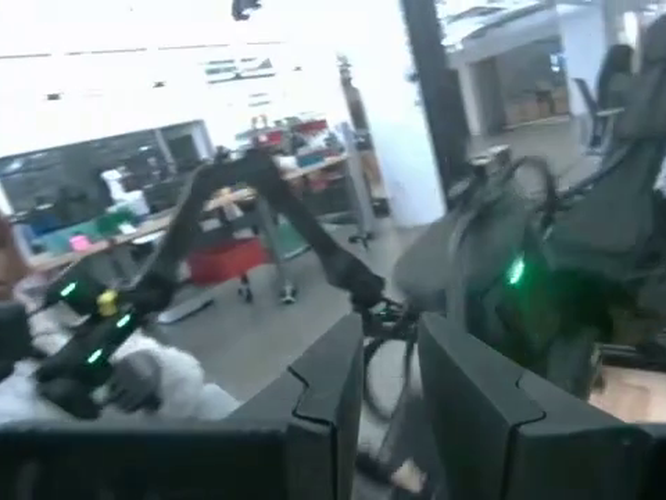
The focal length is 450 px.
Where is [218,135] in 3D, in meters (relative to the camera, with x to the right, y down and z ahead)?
(-1.225, -1.229, 4.884)

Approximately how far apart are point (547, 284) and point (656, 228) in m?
0.09

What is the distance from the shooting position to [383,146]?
454.3 centimetres

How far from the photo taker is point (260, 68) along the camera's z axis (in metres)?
5.09

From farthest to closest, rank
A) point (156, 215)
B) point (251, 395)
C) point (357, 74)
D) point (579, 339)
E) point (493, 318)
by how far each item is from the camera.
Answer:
point (357, 74) > point (156, 215) > point (251, 395) > point (579, 339) > point (493, 318)

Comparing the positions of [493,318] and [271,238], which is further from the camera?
[271,238]

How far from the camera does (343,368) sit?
7.5 cm

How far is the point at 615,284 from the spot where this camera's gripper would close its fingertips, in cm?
19.6

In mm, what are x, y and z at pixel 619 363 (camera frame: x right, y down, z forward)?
(372, 147, 567)

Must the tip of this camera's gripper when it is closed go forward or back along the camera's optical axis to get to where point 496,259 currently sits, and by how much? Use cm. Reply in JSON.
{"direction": "forward", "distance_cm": 11.0}

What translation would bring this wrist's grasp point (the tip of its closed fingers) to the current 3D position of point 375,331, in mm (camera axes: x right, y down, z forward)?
(66, 133, 737)

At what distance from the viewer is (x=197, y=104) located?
4.74m

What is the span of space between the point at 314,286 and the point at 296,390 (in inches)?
153.51

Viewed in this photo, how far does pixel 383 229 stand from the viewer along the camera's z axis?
189.26 inches

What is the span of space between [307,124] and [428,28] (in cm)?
448.1

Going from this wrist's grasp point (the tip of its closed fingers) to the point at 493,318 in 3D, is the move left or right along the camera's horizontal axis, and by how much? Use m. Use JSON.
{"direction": "right", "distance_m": 0.064}

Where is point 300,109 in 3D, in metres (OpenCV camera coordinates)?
(-0.358, -1.562, 5.021)

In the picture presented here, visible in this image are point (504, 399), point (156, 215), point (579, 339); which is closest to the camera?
point (504, 399)

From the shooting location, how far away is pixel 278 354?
288.8 centimetres

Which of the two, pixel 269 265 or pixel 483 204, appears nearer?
pixel 483 204

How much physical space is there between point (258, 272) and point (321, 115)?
6.206 ft

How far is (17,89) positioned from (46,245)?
231.6 centimetres

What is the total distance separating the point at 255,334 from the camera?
3325mm

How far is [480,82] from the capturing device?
4.63 metres

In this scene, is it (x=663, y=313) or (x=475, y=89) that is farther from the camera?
(x=475, y=89)

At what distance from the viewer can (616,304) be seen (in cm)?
24.5

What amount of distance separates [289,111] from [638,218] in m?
5.06
